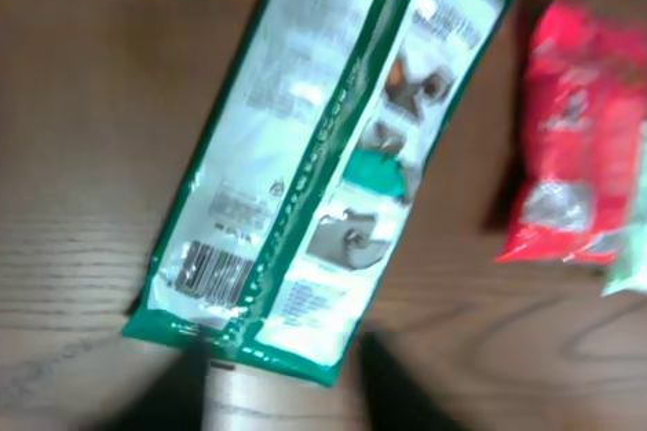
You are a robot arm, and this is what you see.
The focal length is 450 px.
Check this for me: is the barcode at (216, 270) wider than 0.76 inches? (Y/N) Y
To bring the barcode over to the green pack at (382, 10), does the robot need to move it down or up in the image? up
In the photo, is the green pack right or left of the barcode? right
